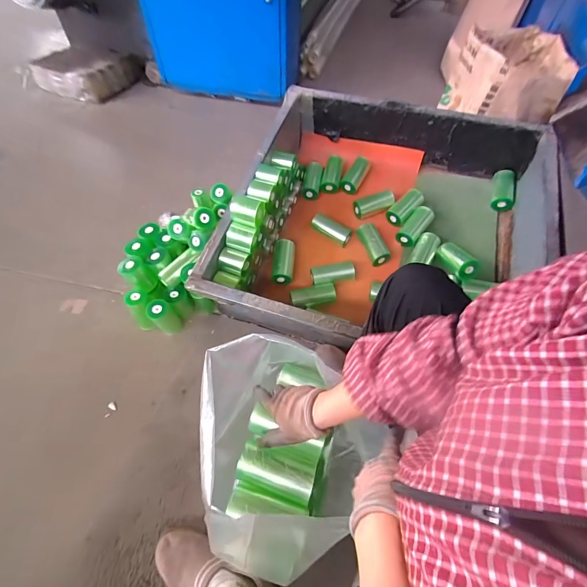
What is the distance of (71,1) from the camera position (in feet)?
4.833

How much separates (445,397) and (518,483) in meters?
0.150

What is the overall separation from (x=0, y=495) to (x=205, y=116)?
1.556 m

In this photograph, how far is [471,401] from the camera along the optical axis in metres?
0.229

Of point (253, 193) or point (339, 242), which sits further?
point (339, 242)

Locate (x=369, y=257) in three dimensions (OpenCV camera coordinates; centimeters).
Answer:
(23.0, -10.9, 98.7)

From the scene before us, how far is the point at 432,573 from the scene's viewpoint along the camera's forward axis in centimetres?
20.1

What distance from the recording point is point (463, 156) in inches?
41.90

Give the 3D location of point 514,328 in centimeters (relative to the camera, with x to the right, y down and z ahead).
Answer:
(18.6, 3.0, 27.5)

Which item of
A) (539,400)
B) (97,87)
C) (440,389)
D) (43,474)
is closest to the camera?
(539,400)

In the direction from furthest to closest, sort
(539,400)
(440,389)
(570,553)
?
(440,389), (539,400), (570,553)

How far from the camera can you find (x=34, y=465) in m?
0.680

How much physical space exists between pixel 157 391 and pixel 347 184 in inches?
33.08

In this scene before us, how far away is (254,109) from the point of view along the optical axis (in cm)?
158.5

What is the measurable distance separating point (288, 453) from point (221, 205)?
63.7 centimetres

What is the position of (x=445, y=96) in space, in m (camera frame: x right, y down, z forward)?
(0.547, -0.707, 1.173)

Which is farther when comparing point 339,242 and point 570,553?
point 339,242

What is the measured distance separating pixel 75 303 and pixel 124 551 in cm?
62.7

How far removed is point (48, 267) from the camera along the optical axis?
997mm

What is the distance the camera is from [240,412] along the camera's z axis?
0.606m

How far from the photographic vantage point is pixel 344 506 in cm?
52.0

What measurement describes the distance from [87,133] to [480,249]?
5.249ft

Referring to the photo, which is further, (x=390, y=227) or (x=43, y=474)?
(x=390, y=227)
